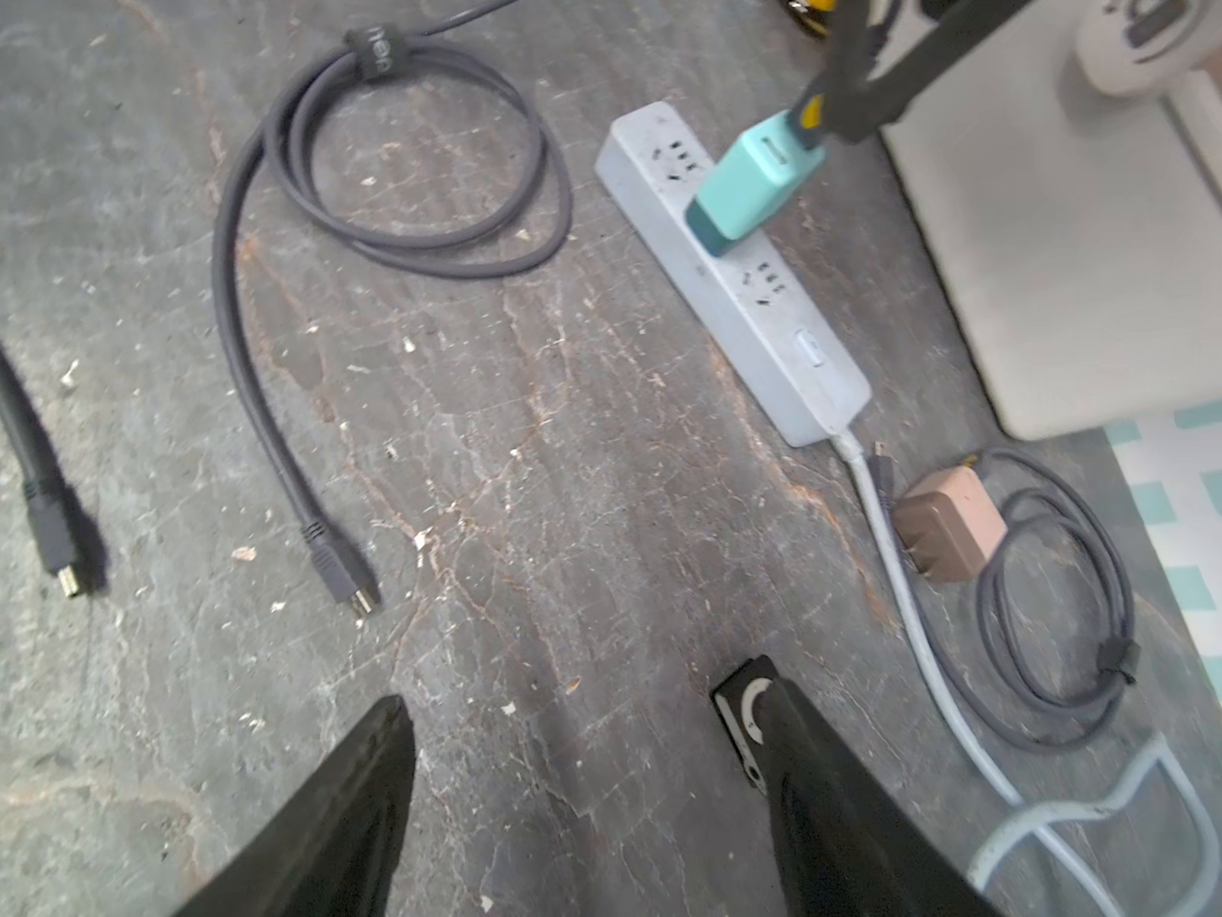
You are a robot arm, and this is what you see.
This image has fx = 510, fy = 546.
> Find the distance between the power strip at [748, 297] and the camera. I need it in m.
0.241 m
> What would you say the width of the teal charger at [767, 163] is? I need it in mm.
30 mm
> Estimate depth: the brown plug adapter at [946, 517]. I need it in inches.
10.0 in
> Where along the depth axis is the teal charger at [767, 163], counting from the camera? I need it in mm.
200 mm
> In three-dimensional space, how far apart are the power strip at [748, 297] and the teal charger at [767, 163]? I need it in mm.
56 mm
